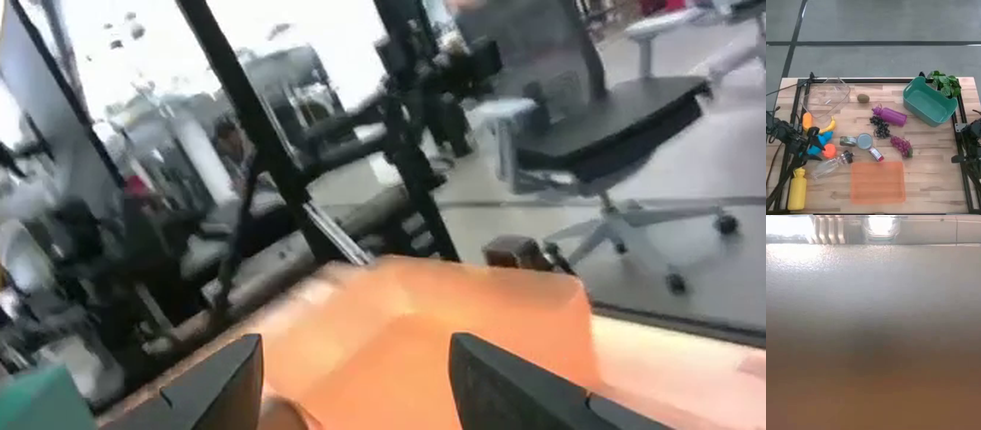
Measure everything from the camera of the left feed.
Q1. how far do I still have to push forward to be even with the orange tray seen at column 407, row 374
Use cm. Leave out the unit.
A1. 26.5

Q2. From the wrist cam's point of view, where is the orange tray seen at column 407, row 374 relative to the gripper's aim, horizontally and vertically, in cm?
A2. 7.0 to the right, 17.6 down

